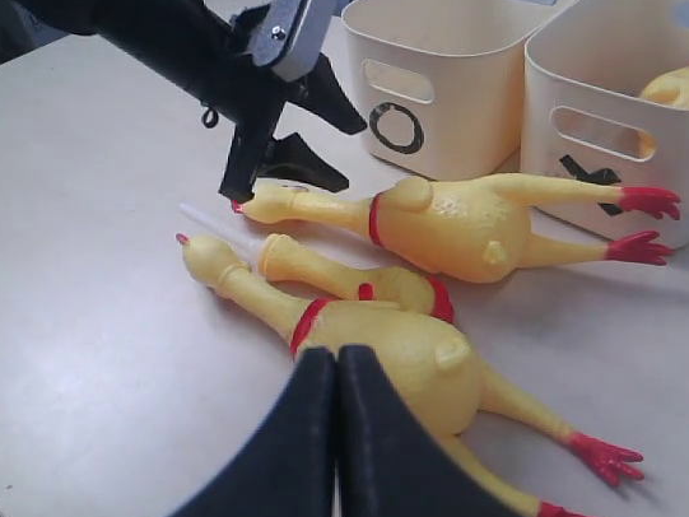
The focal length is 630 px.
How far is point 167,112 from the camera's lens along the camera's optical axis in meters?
0.77

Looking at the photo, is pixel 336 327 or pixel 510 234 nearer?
pixel 336 327

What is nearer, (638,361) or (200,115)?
(638,361)

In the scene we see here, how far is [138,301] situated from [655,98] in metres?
0.48

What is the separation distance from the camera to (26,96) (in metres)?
0.83

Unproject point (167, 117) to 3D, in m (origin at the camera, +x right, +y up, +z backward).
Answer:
(-0.217, 0.173, -0.761)

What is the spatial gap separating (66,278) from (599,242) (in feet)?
1.54

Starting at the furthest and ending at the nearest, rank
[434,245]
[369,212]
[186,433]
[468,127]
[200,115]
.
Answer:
1. [200,115]
2. [468,127]
3. [369,212]
4. [434,245]
5. [186,433]

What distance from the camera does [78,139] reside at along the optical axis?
0.74 meters

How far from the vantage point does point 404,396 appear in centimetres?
37.6

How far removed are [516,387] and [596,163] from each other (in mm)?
193

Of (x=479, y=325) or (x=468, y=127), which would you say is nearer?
(x=479, y=325)

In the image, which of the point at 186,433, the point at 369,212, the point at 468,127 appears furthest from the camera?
the point at 468,127

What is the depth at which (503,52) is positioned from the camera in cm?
50.7

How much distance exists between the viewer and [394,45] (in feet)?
1.75

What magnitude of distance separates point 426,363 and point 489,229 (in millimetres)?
130

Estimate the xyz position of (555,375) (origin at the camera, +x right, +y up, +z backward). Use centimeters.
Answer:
(14.9, -8.2, -45.2)

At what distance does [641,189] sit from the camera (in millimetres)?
459

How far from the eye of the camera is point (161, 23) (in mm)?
371

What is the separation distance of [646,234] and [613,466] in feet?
0.59

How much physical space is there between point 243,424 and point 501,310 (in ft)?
0.70

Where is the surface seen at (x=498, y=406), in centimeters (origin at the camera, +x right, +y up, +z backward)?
(10.2, -9.8, -42.4)

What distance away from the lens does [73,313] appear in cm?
53.5
